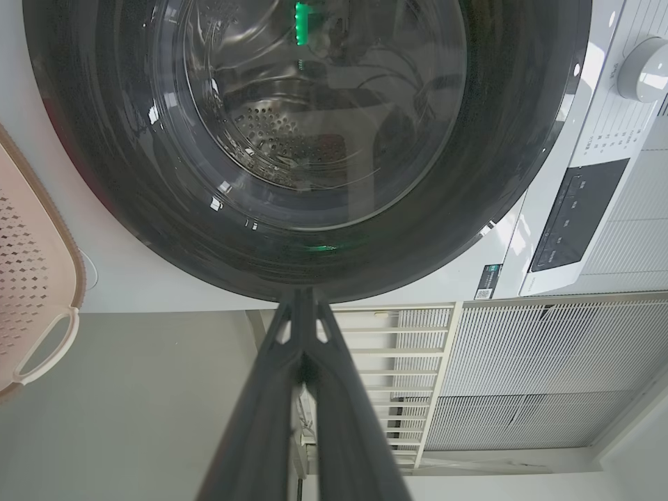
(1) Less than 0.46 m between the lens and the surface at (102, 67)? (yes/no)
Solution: yes
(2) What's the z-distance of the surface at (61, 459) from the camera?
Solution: 0.521 m
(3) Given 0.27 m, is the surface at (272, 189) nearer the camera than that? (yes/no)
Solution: no
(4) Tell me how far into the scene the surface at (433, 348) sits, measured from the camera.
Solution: 1.980 m
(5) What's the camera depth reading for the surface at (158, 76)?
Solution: 0.350 m
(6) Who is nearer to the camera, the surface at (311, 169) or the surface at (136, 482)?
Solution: the surface at (311, 169)
